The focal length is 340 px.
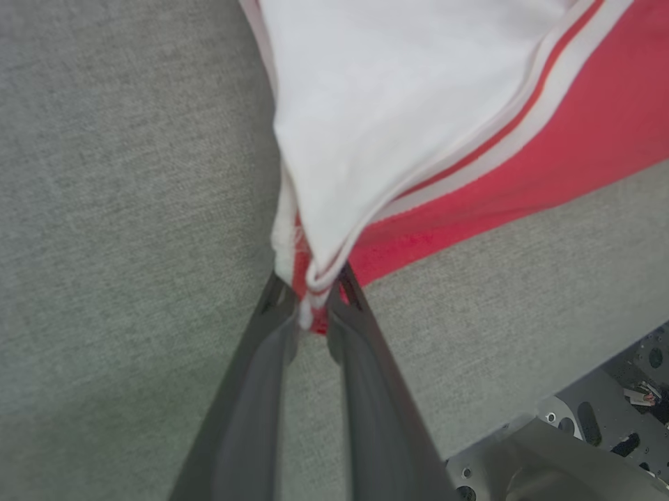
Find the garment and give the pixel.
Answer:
(412,104)

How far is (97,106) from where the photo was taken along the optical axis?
90mm

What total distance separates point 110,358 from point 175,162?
0.063 meters

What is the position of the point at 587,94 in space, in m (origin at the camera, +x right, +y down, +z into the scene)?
(0.096, -0.059, 0.133)

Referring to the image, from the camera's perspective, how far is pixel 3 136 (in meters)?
0.084

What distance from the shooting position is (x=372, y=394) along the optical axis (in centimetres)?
6.5

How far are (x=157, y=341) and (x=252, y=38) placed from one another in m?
0.099

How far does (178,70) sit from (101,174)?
0.039 meters

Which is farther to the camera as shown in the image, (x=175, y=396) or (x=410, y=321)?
(x=410, y=321)

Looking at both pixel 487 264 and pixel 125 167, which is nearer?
pixel 125 167

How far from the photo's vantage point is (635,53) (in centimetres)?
14.0

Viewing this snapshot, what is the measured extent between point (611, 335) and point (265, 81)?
7.14 inches

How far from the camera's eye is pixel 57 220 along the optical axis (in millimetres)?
89

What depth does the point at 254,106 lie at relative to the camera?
10.3 centimetres

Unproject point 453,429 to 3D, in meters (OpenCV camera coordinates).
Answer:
(0.047, 0.071, 0.140)

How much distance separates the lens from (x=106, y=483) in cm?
10.0

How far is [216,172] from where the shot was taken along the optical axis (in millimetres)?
101
